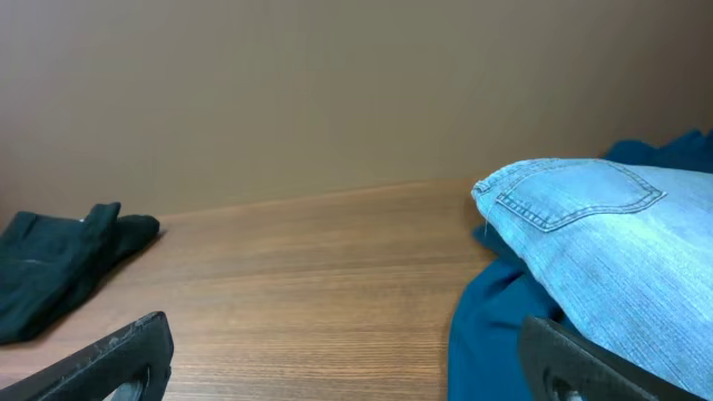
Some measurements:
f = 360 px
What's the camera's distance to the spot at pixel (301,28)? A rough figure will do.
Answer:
529mm
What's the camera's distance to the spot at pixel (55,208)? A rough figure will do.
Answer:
778mm
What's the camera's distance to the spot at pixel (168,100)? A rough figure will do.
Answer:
616mm
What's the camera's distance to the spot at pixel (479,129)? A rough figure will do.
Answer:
567mm
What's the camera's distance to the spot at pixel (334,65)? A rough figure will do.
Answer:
549mm
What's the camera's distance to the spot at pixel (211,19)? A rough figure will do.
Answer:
539mm
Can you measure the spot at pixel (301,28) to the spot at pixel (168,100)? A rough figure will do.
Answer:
268mm
